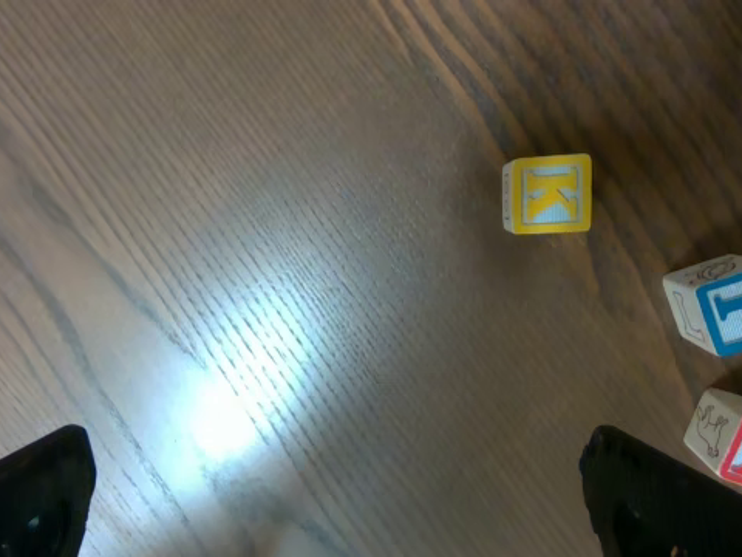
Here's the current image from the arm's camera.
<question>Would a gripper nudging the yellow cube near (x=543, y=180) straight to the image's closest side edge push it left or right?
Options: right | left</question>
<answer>right</answer>
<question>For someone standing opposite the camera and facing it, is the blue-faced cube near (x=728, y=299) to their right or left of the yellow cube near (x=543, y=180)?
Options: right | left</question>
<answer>left</answer>
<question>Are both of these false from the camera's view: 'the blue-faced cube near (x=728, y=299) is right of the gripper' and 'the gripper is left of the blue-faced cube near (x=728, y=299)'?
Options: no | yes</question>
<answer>no</answer>
